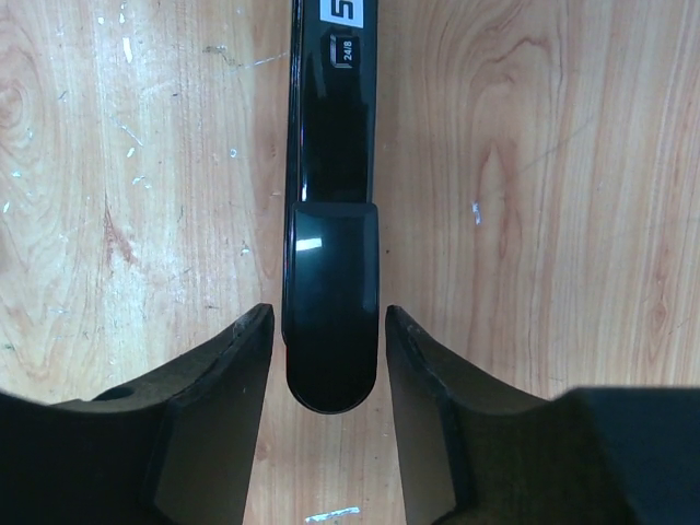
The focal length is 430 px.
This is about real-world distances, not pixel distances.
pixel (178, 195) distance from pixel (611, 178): 7.2 inches.
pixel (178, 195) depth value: 6.8 inches.
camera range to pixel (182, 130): 6.6 inches.
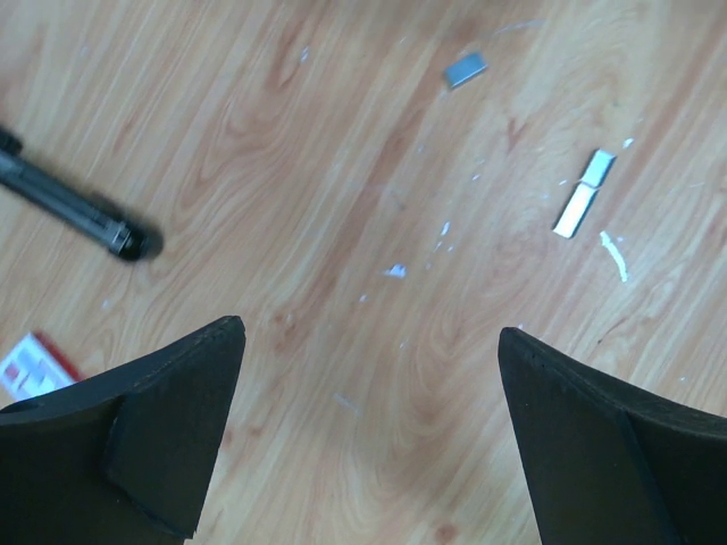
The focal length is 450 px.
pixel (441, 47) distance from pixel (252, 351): 9.4 inches.
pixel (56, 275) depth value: 12.5 inches.
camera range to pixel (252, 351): 11.9 inches.
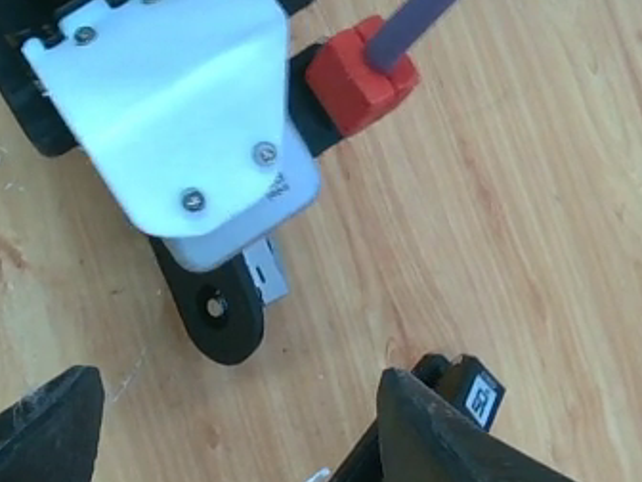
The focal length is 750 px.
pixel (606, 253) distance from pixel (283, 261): 7.9 inches.
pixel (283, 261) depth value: 13.2 inches.
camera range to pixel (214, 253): 7.1 inches.
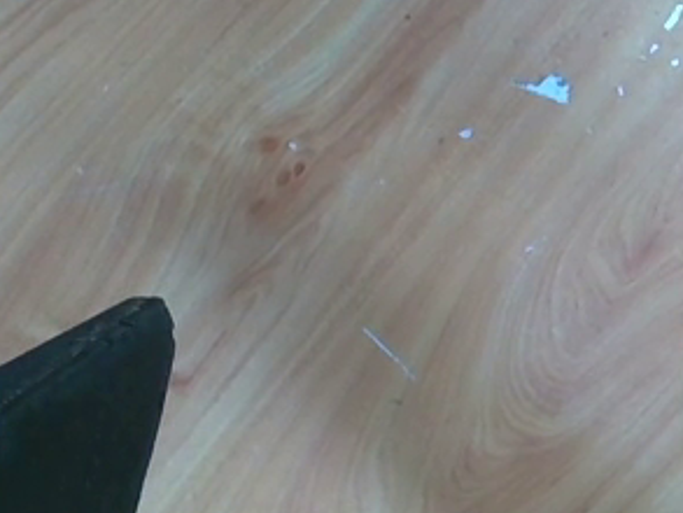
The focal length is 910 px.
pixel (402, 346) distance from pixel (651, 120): 4.0 inches.
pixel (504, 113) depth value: 10.5 inches.
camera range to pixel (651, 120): 10.4 inches.
